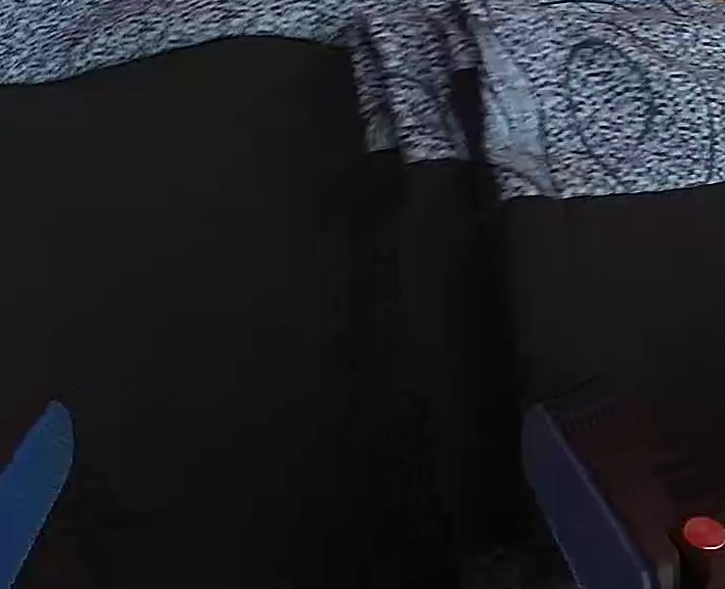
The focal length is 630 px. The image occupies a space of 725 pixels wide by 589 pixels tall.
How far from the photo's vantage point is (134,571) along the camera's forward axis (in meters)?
0.15

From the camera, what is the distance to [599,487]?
8.5 centimetres

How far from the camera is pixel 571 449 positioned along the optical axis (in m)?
0.09

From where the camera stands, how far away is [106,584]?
0.14 meters

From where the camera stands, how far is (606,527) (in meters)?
0.08

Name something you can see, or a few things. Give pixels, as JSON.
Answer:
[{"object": "black pants", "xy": [85, 329]}, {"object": "blue-grey patterned waistband", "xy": [647, 102]}]
